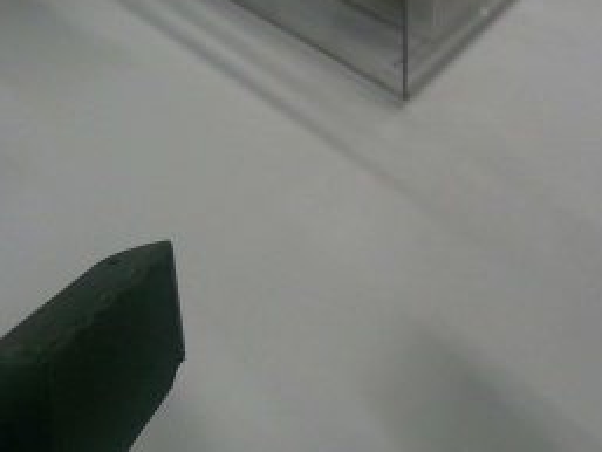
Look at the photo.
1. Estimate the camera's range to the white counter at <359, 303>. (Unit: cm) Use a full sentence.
The white counter at <359, 303> has a depth from the camera of 15.3 cm.
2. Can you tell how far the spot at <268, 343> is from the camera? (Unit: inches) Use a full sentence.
The spot at <268, 343> lies at roughly 6.0 in from the camera.
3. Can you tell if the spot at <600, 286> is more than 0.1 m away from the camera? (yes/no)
yes
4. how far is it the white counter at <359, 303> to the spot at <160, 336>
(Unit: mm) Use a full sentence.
As the crow flies, the white counter at <359, 303> to the spot at <160, 336> is 79 mm.
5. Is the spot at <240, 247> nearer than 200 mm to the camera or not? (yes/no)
yes
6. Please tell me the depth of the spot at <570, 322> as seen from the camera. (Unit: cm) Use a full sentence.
Along the camera's viewing axis, the spot at <570, 322> is 13.9 cm out.
